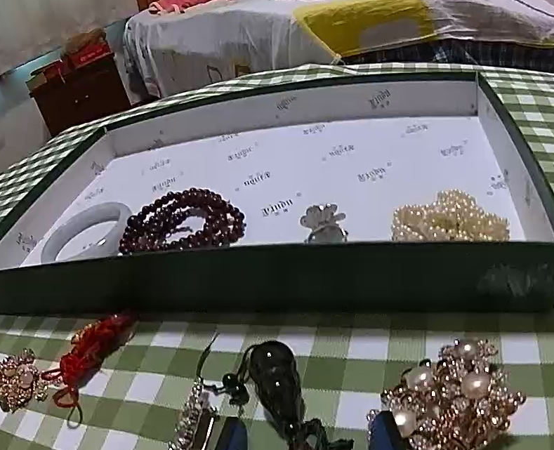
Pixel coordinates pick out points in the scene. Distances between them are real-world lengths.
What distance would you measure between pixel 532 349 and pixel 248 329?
4.48 inches

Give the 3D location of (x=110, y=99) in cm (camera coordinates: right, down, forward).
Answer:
(-86.6, -69.6, 209.4)

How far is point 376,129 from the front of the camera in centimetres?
30.8

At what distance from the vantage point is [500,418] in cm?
10.3

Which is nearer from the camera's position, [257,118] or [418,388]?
[418,388]

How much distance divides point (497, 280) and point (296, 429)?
88mm

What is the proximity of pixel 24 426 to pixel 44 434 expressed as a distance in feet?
0.053

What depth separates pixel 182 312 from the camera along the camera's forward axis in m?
0.192

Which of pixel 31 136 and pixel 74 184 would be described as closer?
pixel 74 184

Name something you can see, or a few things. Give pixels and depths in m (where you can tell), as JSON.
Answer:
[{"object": "green tray", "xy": [264, 280], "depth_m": 0.167}, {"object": "white bangle", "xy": [87, 232]}, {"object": "dark corded pendant", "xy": [288, 432], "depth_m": 0.128}, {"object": "pearl-and-gold brooch", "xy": [456, 399], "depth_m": 0.113}]

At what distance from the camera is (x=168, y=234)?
248mm

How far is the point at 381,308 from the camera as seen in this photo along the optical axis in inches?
6.42

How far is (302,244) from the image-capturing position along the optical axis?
151 millimetres

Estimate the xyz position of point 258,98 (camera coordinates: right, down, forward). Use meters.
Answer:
(-0.016, -0.105, 0.344)

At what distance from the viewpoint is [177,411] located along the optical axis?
0.148 metres

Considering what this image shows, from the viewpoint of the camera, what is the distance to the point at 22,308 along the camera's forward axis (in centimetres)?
22.6

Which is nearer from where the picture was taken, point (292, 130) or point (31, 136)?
point (292, 130)

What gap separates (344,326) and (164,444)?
0.083 m
